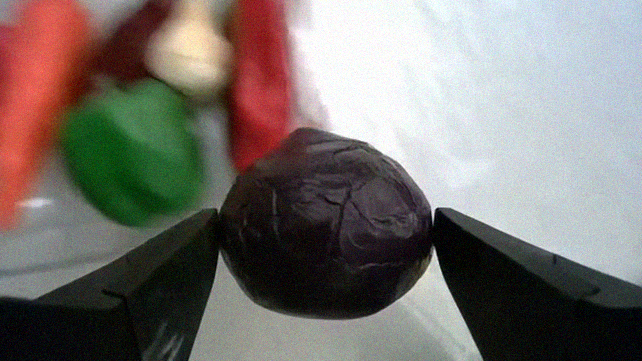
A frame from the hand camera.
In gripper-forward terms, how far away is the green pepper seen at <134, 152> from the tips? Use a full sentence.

Ignoring sideways offset, the green pepper seen at <134, 152> is ahead of the fingertips along the gripper's axis by 71 mm.

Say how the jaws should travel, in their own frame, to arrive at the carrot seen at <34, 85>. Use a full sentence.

In gripper coordinates, the offset from the fingertips to the carrot seen at <34, 85> is 151 mm left, 28 mm up and 101 mm forward.

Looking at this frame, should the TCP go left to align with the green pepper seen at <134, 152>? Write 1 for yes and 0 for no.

1

